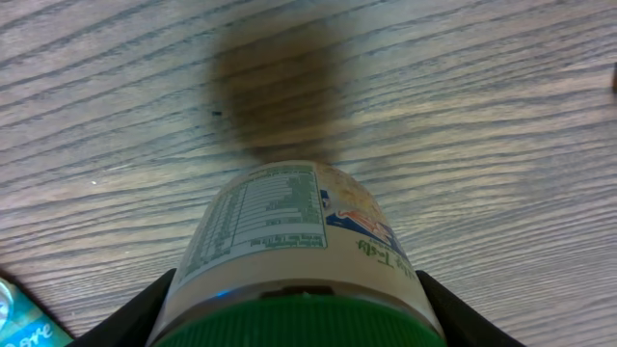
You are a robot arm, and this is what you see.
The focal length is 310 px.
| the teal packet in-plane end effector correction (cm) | 15.3 to the left; 7.9 down |
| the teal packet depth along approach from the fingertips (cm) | 4.7 |
